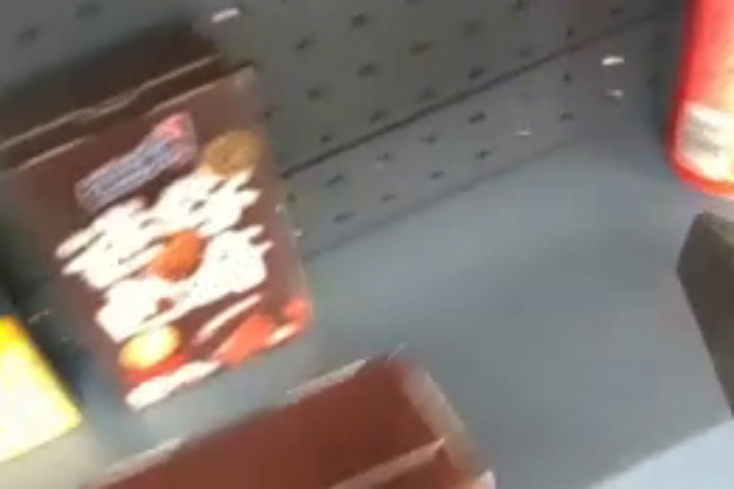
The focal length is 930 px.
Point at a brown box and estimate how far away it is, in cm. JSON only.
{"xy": [130, 141], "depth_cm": 31.9}
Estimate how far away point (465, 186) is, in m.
0.46
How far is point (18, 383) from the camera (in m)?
0.38
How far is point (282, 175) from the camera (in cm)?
42.1
